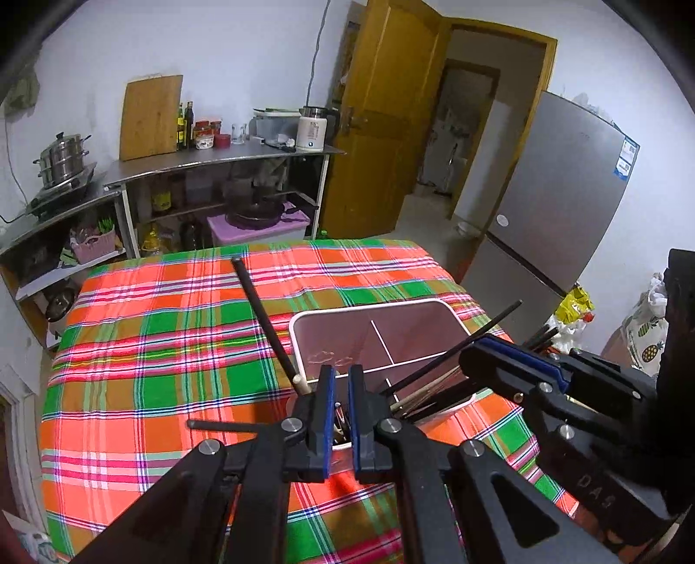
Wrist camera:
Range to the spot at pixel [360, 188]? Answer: Depth: 65.5 inches.
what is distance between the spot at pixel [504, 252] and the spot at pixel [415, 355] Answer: Roughly 41.2 inches.
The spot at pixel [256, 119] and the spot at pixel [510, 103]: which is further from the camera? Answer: My answer is the spot at pixel [510, 103].
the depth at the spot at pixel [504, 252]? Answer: The spot at pixel [504, 252] sits about 40.9 inches away.
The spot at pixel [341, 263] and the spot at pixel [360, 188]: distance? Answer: They're about 53.2 inches apart.
